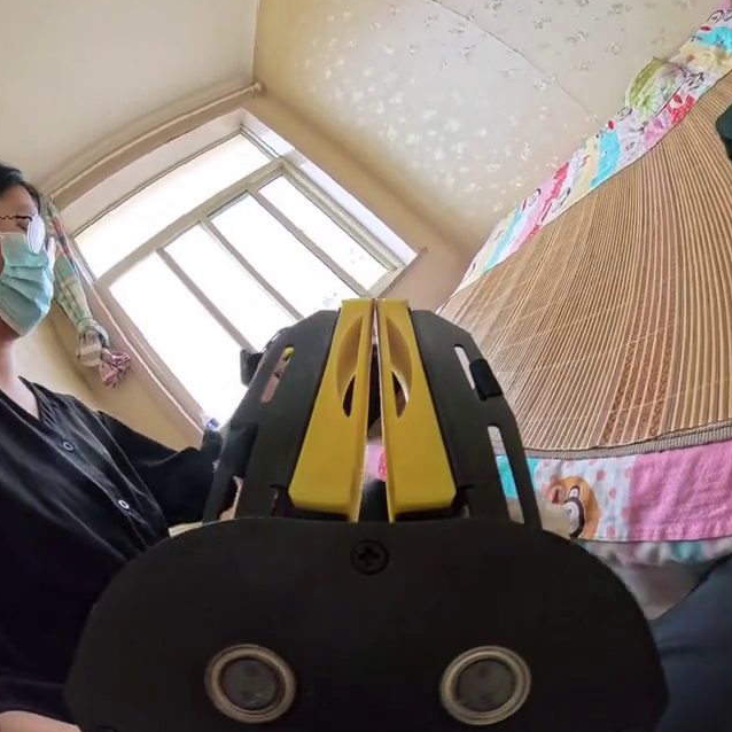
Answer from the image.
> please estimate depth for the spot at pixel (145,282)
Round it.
About 184cm
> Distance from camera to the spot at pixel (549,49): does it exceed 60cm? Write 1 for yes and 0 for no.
1
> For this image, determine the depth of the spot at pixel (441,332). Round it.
About 10cm
